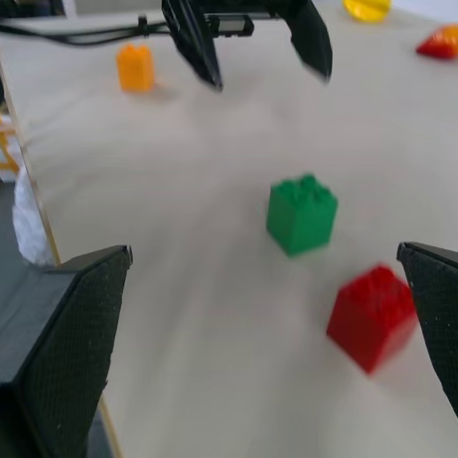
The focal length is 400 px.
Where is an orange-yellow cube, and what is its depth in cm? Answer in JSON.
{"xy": [134, 67], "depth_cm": 42.0}
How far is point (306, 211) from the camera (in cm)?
23.0
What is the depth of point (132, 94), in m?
0.427
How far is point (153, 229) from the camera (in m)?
0.262
